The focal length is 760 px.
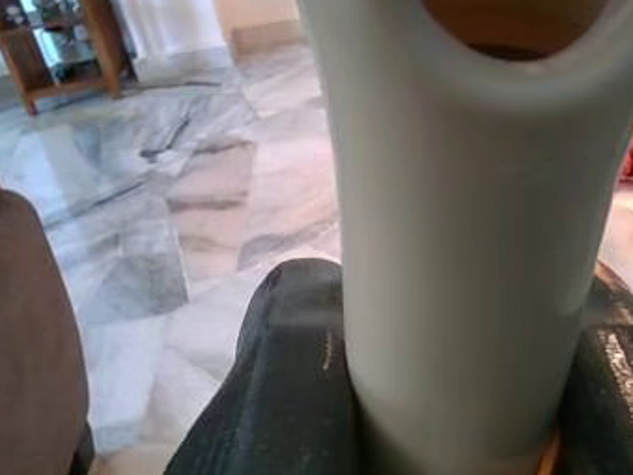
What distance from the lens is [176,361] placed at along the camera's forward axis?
54.17 inches

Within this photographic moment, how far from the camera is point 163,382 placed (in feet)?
4.377

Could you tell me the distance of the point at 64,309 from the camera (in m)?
1.065

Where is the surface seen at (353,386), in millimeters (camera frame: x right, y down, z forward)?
(3, 13, 67)

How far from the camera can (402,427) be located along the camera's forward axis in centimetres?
6.5

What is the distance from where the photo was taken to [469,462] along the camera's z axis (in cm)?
6.6

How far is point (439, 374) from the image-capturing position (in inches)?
2.41

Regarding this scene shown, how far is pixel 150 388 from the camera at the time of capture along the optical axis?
132.7 centimetres

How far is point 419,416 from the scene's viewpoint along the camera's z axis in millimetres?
64

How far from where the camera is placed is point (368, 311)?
0.062 meters
